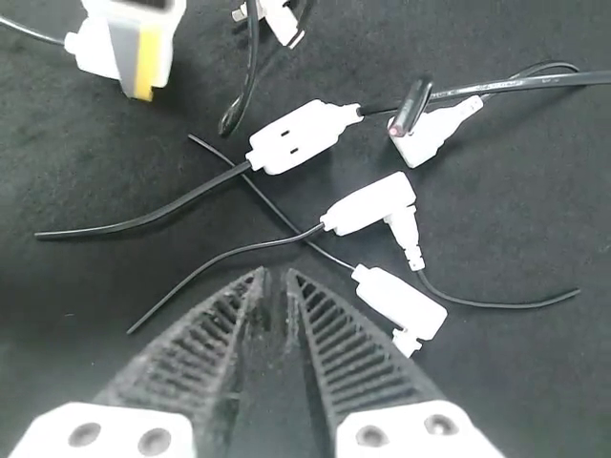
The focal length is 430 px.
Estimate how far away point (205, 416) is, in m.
0.08
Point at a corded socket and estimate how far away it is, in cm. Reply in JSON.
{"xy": [303, 136], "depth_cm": 26.1}
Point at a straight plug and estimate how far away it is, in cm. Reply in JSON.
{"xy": [400, 302], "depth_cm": 25.0}
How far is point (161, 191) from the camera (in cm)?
26.8
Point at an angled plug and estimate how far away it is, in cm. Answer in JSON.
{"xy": [370, 202], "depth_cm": 26.2}
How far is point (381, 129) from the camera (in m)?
0.30
